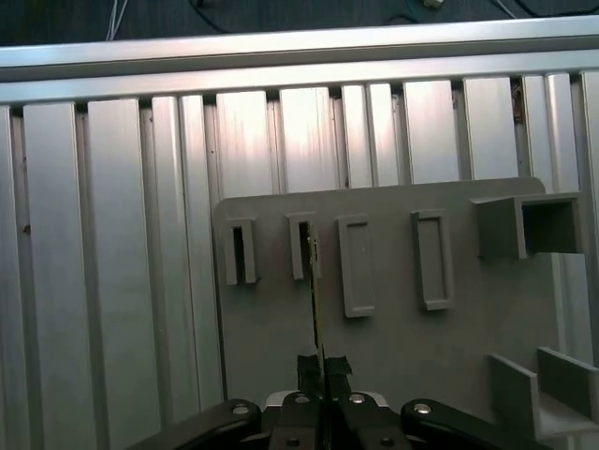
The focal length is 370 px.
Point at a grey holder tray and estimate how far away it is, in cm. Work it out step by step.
Pixel: (435, 274)
Opposite edges: (221, 328), (554, 306)
Size in the image = √((554 − 221)² + (328 − 306)²) = 334 px
Actual size ≈ 20.7 cm
Depth = focal length × actual size ÷ size in the image = 370 × 20.7 ÷ 334 = 22.9 cm
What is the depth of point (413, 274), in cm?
22.5
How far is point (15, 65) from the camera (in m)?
0.226
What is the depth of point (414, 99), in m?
0.236
